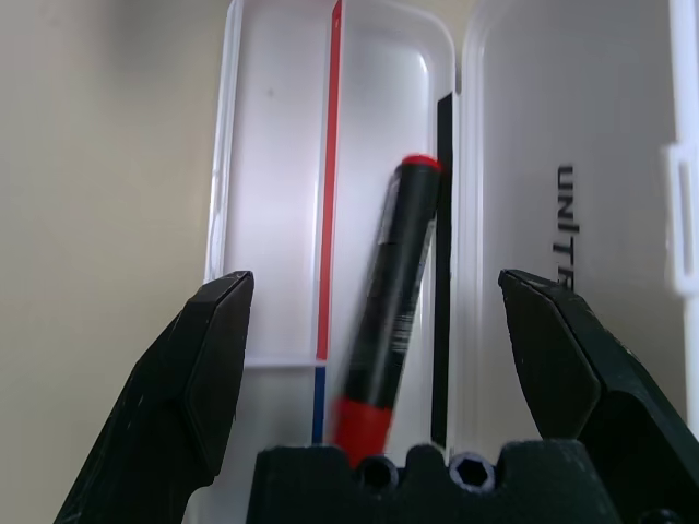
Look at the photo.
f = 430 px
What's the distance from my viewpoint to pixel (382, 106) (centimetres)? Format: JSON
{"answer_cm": 16.8}

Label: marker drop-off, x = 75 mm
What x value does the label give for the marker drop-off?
The label gives an x value of 75 mm for the marker drop-off.

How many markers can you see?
One

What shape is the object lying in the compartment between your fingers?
A long cylinder

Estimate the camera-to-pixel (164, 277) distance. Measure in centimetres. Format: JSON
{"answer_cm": 13.7}

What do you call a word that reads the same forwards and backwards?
A word that reads the same in both directions is called a palindrome.

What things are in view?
I can see a black and red marker, an open white plastic case with colored strips and lettering, a pale surface, and my black gripper fingers.

